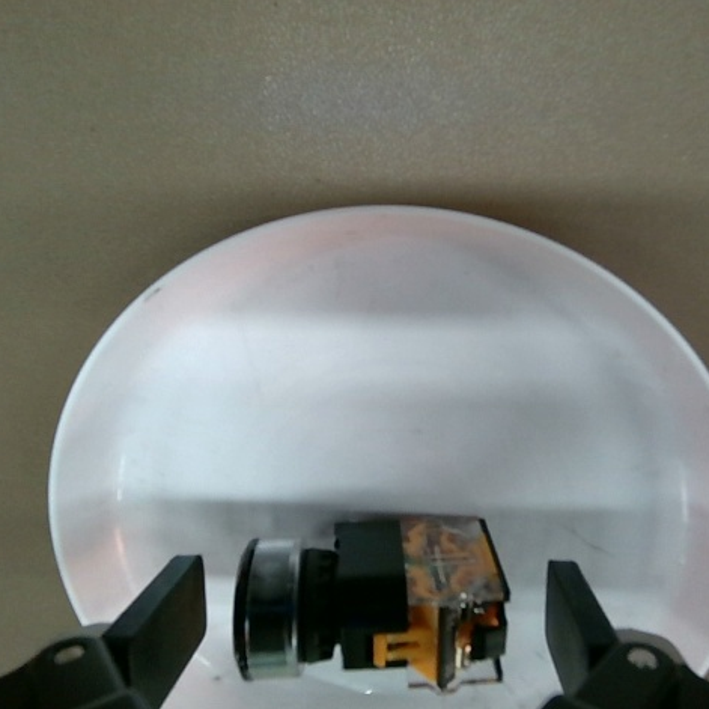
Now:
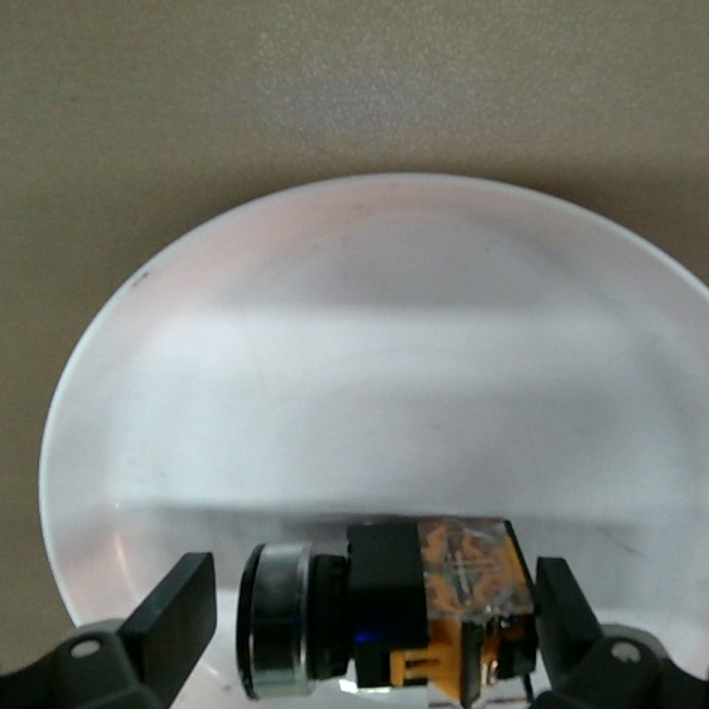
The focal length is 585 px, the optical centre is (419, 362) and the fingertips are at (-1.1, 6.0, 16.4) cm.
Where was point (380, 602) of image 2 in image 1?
[365, 590]
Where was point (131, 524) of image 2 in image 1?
[131, 520]
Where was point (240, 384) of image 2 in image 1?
[237, 390]
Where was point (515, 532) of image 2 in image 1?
[489, 528]
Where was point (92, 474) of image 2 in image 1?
[97, 474]
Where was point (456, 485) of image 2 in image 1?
[435, 484]
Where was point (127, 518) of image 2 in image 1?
[127, 515]
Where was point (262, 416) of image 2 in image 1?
[258, 419]
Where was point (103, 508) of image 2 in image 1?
[106, 505]
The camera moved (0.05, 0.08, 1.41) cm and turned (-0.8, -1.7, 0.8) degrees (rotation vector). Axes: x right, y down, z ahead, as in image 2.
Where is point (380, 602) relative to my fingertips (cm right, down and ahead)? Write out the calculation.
Same point in image 1: (365, 590)
Lens distortion: small
With the camera's turn undone = (365, 590) rotated by (0.8, 1.7, -0.8) degrees = (386, 581)
Disparity in y = 581 - 602 = -21 px
Pixels from centre = 581 - 362 = 219 px
Depth = (focal length × move down - pixels from centre × move ahead) / disparity = (585 × 0.08 - 219 × 1.41) / (-21) = (46.8 - 308.79) / (-21) = -261.99 / (-21) = 12.5 cm
Right of the camera = (x - centre x) × depth / focal length = (380 - 419) × 12.5 / 585 = -0.8 cm
Down from the camera = (y - centre y) × depth / focal length = (602 - 362) × 12.5 / 585 = 5.1 cm
From the fingertips = (right, down, depth) - fingertips = (-0.8, 5.1, 12.5) - (-1.1, 6.0, 16.4) = (0.3, -0.9, -3.9) cm
Would the fingertips close on that exact spot? maybe
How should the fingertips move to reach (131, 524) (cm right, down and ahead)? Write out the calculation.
Same point in image 1: (131, 520)
Lens distortion: small
With the camera's turn undone = (131, 520) rotated by (0.8, 1.7, -0.8) degrees = (155, 513)
Disparity in x = 155 - 131 = 24 px
Pixels from centre = 155 - 419 = -264 px
Depth = (focal length × move right - pixels from centre × move ahead) / disparity = (585 × 0.05 - (-264) × 1.41) / 24 = (29.25 - (-372.24)) / 24 = 401.49 / 24 = 16.7 cm
Right of the camera = (x - centre x) × depth / focal length = (131 - 419) × 16.7 / 585 = -8.2 cm
Down from the camera = (y - centre y) × depth / focal length = (524 - 362) × 16.7 / 585 = 4.6 cm
From the fingertips = (right, down, depth) - fingertips = (-8.2, 4.6, 16.7) - (-1.1, 6.0, 16.4) = (-7.1, -1.4, 0.3) cm
Would the fingertips close on that exact spot? no
